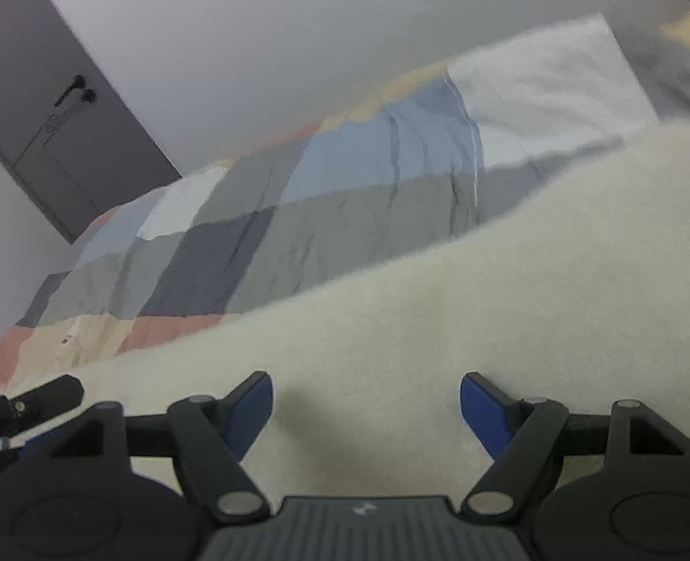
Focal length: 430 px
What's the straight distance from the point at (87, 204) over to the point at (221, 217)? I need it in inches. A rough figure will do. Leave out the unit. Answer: 56
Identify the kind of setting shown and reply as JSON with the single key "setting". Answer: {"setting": "indoor room"}
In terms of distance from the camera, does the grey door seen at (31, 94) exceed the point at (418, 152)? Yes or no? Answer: Yes.
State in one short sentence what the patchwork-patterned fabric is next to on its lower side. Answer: The patchwork-patterned fabric is next to a plain cream-coloured fabric surface.
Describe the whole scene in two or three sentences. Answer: The tilted view shows a soft cream-coloured surface with a checked, patchwork-style fabric in blue, grey, white, yellow and orange beyond it. A pale wall and a grey door with a dark handle are in the background. Black gripper parts with blue pads are visible along the bottom edge.
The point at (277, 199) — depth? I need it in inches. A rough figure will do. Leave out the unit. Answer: 21
